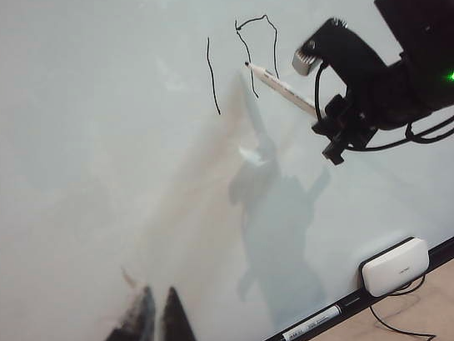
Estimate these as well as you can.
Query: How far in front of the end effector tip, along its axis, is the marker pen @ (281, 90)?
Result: About 0.401 m along the axis.
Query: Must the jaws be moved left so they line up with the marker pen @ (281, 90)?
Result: no
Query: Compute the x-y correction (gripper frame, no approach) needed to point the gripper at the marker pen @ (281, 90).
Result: Go 0.117 m right and 0.091 m down.
